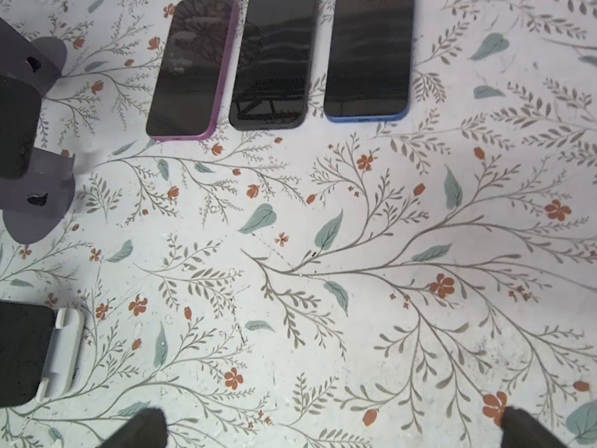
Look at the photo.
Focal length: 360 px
Seen from the wrist camera, should the robot steer its gripper left or right to approach the pink-edged phone?
(A) right (B) left

B

Suppose someone pokes the pink-edged phone so it slides left in the picture; does it go toward the centre or away from the centre of the frame?
(A) toward the centre (B) away from the centre

B

